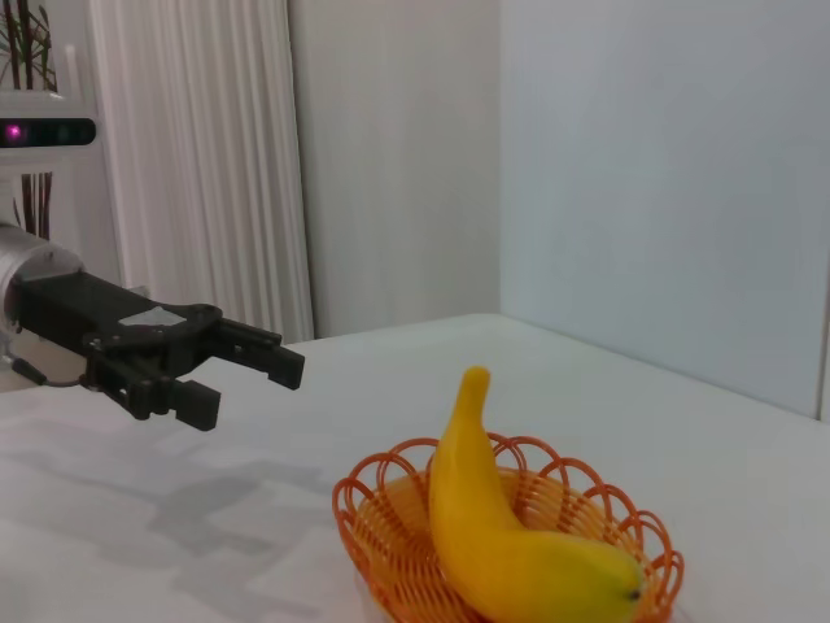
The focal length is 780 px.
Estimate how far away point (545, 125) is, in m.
0.857
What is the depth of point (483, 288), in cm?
119.8
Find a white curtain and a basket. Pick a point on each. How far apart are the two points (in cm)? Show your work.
White curtain: pixel (196, 156), depth: about 164.3 cm
Basket: pixel (383, 521), depth: about 39.4 cm
Offset in the image plane: about 62.5 cm
Depth offset = 164.3 - 39.4 = 124.9 cm
Distance = sqrt(offset in the image plane^2 + depth offset^2) = sqrt(62.5^2 + 124.9^2) = 139.7 cm
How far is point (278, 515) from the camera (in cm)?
48.5
